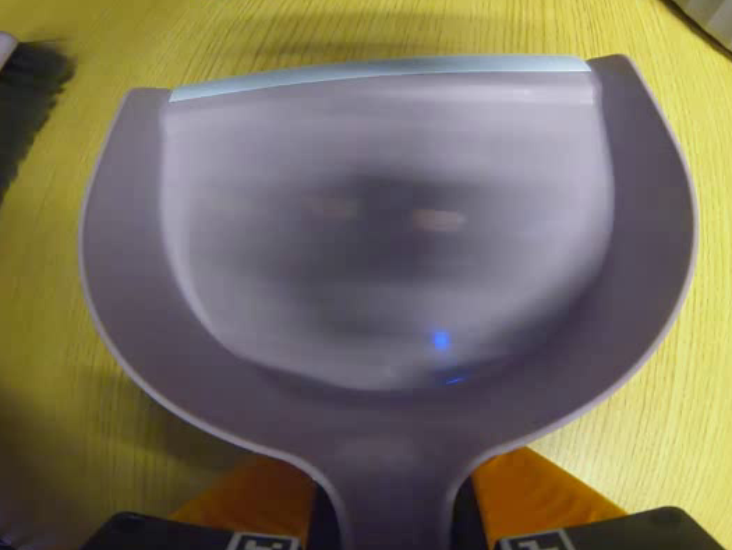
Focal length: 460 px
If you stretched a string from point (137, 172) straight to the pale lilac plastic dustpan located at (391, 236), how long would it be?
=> 10.3 centimeters
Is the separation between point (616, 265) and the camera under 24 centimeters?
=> Yes
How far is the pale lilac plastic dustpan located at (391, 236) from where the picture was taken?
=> 15.1 centimeters
